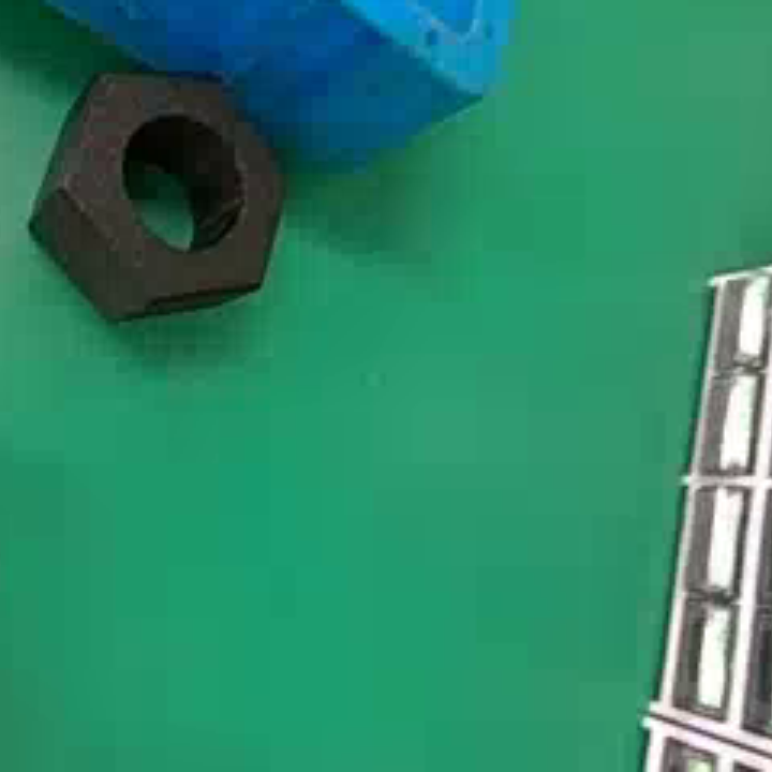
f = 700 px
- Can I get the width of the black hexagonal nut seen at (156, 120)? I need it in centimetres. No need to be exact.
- 9 centimetres
